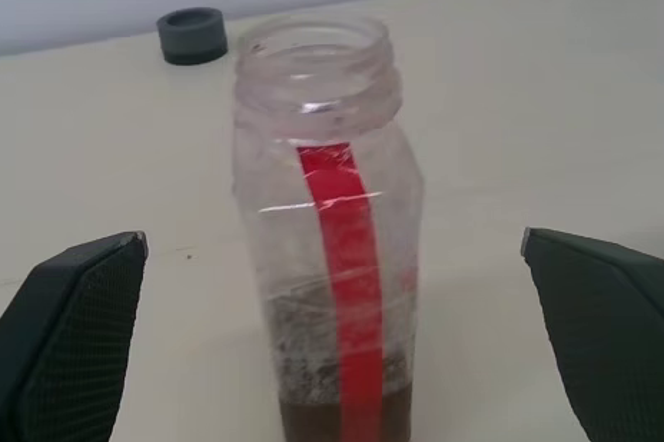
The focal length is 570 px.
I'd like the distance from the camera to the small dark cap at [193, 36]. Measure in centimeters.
Approx. 52.1 centimeters
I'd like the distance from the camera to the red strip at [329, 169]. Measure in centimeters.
Approx. 14.1 centimeters
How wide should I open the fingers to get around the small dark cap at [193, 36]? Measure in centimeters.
Approx. 6.0 centimeters
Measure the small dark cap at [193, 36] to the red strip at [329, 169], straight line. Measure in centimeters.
Approx. 41.8 centimeters
